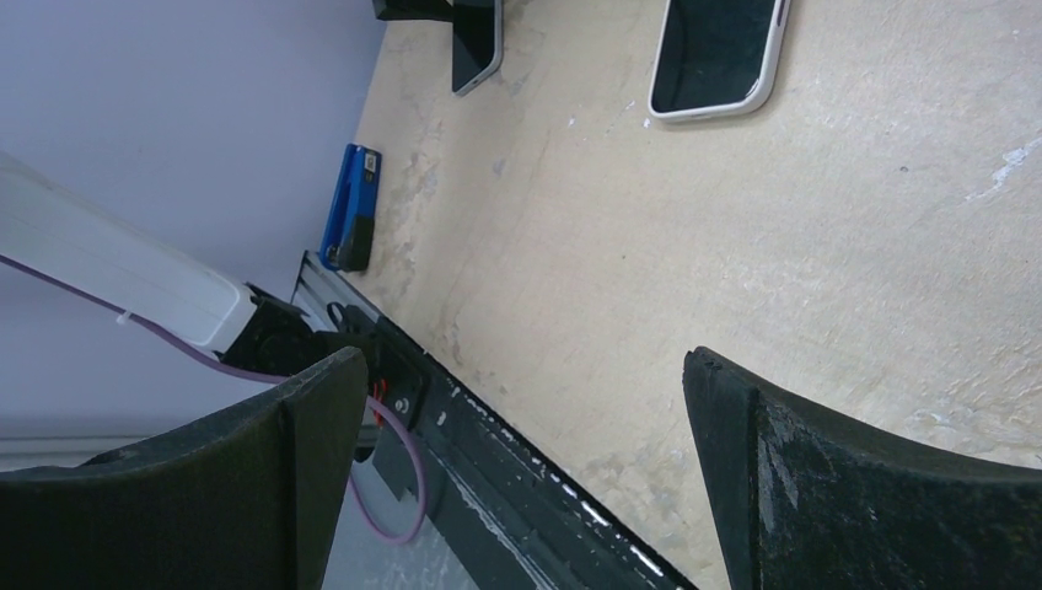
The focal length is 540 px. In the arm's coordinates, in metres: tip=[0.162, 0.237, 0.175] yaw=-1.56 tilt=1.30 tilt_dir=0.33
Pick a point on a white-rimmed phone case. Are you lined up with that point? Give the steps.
White-rimmed phone case: at (719, 55)
Going straight down, the gripper lands at: (784, 393)
Error right in the image ≈ -0.005 m
Error up in the image ≈ 0.184 m
Image right, in the arm's axes = (cos(yaw), sin(yaw)) = (cos(-1.56), sin(-1.56)) = (0.011, -1.000)
Image up, in the arm's axes = (-sin(yaw), cos(yaw)) = (1.000, 0.011)
Move = error right × image right + error up × image up = -0.005 × (0.011, -1.000) + 0.184 × (1.000, 0.011) = (0.184, 0.007) m
Target = tip + move = (0.162, 0.237) + (0.184, 0.007) = (0.346, 0.244) m
Length of the move = √(0.184² + 0.007²) = 0.184 m
Lined up (within 0.02 m)? 0.184 ≥ 0.02, so no
